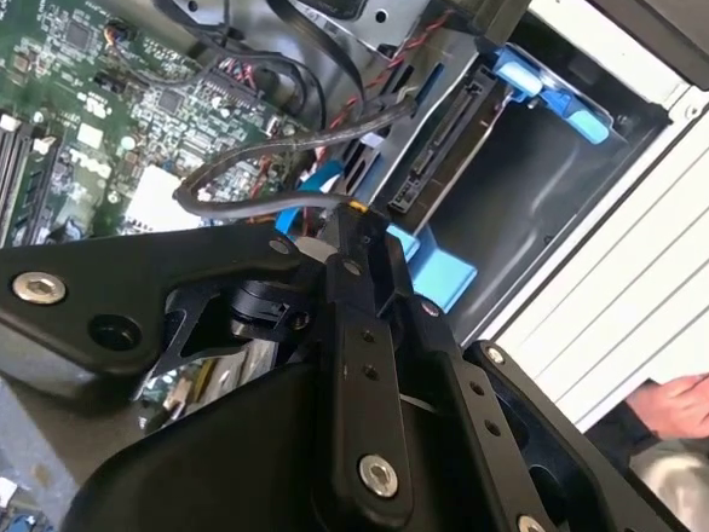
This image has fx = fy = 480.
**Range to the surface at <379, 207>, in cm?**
19.3 cm from the camera.

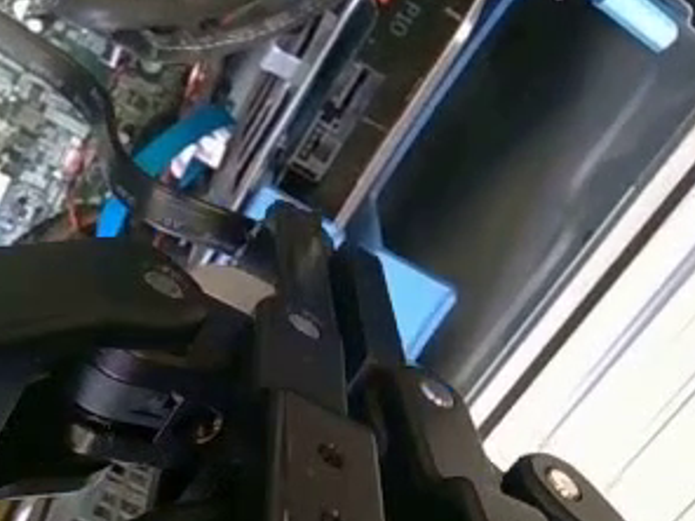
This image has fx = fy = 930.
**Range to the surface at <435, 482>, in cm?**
10.6 cm from the camera.

